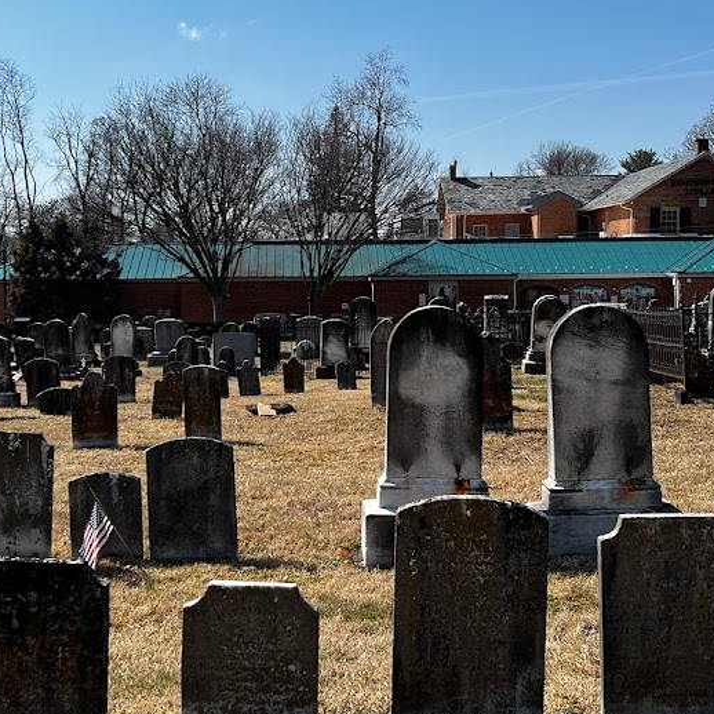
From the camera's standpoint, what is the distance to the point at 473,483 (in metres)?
7.97

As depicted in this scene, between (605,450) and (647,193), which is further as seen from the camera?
(647,193)

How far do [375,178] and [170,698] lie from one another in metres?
43.6

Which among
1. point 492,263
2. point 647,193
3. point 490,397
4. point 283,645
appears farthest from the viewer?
point 647,193

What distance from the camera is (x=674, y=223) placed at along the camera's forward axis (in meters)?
52.8

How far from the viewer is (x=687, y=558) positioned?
471cm

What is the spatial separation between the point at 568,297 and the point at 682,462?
31012 mm

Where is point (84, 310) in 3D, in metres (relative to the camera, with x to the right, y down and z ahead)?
(-11.85, -2.01, 42.47)

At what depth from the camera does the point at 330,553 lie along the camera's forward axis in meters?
8.31

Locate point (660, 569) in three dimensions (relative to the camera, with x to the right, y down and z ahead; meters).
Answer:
(1.43, 1.00, 4.71)

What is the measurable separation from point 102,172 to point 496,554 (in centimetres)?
4806

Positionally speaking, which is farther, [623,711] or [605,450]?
[605,450]

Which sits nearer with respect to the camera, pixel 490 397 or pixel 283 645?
pixel 283 645

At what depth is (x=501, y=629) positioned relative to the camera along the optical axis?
471cm

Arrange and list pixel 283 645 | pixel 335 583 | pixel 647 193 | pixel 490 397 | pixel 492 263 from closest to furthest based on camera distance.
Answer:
pixel 283 645 → pixel 335 583 → pixel 490 397 → pixel 492 263 → pixel 647 193

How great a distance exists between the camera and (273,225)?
48.3 metres

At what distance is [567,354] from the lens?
8031 mm

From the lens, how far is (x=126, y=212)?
46.9 metres

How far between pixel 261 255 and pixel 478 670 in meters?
43.5

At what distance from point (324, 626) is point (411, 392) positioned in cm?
223

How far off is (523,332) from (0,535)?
81.3 feet

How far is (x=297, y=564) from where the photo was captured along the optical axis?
7968 mm

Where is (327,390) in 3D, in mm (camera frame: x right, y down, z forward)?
(-626, 703, 20632)
